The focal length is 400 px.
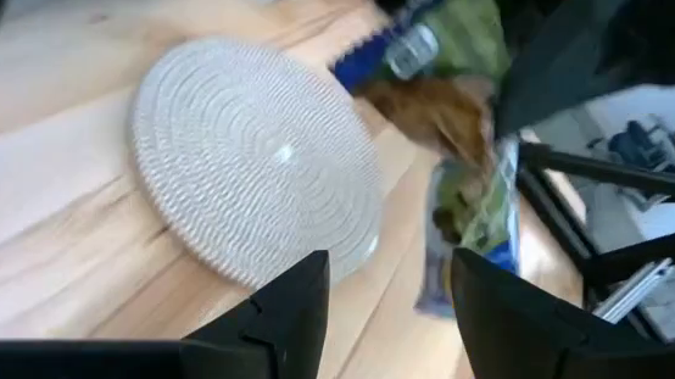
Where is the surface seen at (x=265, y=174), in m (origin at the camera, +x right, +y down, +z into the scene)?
(-0.049, -0.010, 0.274)

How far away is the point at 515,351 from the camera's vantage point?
0.226 ft

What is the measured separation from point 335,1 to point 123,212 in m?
0.334

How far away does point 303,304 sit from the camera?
0.074m

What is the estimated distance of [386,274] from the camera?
31.4cm

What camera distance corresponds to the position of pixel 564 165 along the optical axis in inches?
19.48

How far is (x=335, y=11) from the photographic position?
0.433 metres

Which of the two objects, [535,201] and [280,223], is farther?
[535,201]

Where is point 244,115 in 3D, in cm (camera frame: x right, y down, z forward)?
(-6.6, -5.3, 28.6)

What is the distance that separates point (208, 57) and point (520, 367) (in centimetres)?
28.2

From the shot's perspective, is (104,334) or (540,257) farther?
(540,257)

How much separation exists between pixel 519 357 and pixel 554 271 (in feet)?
1.687

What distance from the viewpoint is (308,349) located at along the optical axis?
79 mm

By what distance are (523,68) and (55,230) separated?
21.3 centimetres

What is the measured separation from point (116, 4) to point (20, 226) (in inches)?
6.31

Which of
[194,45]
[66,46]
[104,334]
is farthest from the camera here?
[194,45]

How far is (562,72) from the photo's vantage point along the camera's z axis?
0.104m

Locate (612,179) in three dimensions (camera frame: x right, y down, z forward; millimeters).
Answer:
(342, -12, 471)

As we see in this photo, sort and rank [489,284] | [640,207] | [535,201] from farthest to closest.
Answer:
[640,207] → [535,201] → [489,284]

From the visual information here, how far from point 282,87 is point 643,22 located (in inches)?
9.97

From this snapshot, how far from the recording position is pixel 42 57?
0.736 feet

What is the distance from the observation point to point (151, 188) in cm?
22.3

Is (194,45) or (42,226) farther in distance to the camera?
(194,45)
